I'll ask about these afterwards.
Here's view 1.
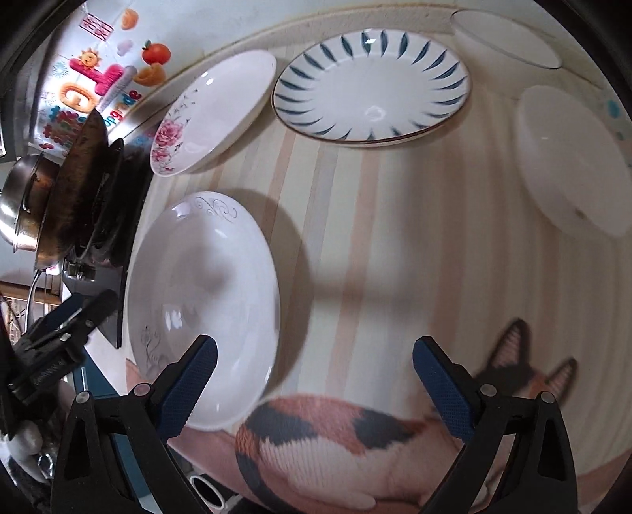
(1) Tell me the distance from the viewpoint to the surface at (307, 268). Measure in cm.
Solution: The z-distance from the camera to the surface at (307, 268) is 18.5 centimetres.
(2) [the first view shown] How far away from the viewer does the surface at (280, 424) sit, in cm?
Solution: Seen from the camera, the surface at (280, 424) lies at a depth of 17.4 centimetres.
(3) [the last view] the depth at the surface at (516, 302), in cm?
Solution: Measured from the camera, the surface at (516, 302) is 12.4 centimetres away.
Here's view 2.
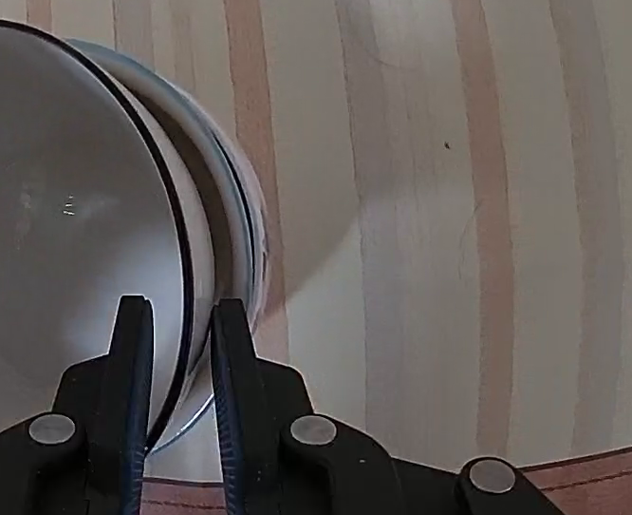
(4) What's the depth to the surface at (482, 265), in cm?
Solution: The distance between the camera and the surface at (482, 265) comes out to 21.1 centimetres.
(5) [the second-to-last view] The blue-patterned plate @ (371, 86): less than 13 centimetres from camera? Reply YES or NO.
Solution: NO
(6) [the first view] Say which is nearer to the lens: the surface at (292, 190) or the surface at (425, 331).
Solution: Between the surface at (425, 331) and the surface at (292, 190), the nearer to the camera turns out to be the surface at (425, 331).
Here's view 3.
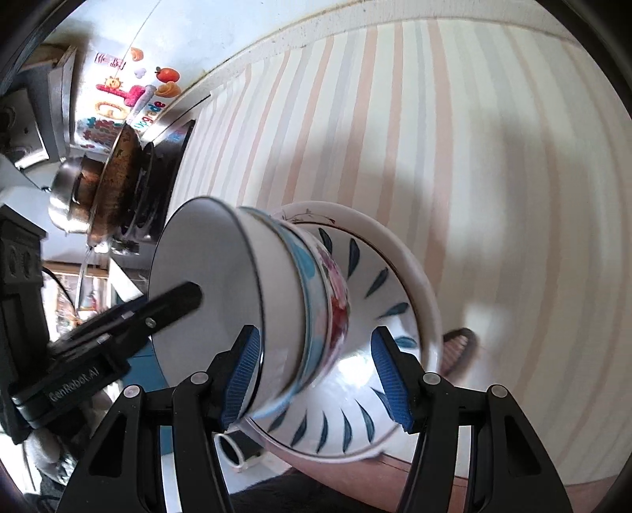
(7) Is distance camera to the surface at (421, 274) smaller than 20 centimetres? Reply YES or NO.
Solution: YES
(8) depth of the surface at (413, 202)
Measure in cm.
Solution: The z-distance from the camera to the surface at (413, 202) is 17.2 centimetres.
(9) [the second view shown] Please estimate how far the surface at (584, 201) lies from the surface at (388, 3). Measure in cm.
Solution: The surface at (584, 201) and the surface at (388, 3) are 10.4 centimetres apart.
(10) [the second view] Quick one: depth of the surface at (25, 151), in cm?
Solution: Along the camera's viewing axis, the surface at (25, 151) is 14.6 centimetres out.
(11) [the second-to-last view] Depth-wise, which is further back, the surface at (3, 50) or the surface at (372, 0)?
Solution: Comparing how far the surface at (3, 50) and the surface at (372, 0) are from the camera, the farther is the surface at (372, 0).
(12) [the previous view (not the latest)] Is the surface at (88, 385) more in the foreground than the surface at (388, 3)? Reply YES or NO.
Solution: YES
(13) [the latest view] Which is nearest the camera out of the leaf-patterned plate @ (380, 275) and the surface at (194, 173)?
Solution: Weighing the leaf-patterned plate @ (380, 275) against the surface at (194, 173) for camera distance, the nearer is the leaf-patterned plate @ (380, 275).
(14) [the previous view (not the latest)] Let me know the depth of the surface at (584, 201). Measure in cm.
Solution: From where the picture was taken, the surface at (584, 201) is about 20.5 centimetres away.
